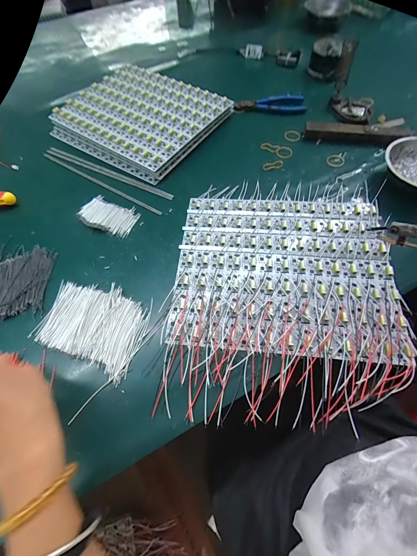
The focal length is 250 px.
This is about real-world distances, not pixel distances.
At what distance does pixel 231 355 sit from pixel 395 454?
18.1 cm

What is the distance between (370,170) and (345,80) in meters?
0.203

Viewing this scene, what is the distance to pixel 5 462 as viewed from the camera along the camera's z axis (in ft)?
0.613

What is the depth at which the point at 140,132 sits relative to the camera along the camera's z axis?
1.538 feet

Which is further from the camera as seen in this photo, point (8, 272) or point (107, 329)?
point (8, 272)

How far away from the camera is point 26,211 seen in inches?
16.92

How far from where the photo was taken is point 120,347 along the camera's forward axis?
0.985 feet

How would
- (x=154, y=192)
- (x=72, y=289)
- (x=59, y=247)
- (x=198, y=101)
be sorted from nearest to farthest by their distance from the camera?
(x=72, y=289)
(x=59, y=247)
(x=154, y=192)
(x=198, y=101)

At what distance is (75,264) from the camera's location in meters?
0.366

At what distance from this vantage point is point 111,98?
1.739 feet

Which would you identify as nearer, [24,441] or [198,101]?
[24,441]

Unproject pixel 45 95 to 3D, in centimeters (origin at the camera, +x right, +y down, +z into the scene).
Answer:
(-40.0, -44.9, 60.5)

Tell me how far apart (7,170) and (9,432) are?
1.629 feet

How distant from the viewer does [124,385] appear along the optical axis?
28.3 cm

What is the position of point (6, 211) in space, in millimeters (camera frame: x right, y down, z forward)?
(-354, -117, 432)

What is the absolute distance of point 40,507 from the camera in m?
0.178

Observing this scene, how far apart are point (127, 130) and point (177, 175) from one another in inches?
5.35

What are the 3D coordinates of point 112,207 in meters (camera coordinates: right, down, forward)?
(-0.157, -0.115, 0.402)

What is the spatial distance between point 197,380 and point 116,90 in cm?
62.3

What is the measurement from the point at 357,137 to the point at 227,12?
860mm

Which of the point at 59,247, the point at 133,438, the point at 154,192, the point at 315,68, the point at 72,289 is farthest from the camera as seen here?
the point at 315,68

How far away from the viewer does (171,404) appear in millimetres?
272

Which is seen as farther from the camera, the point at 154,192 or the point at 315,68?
the point at 315,68
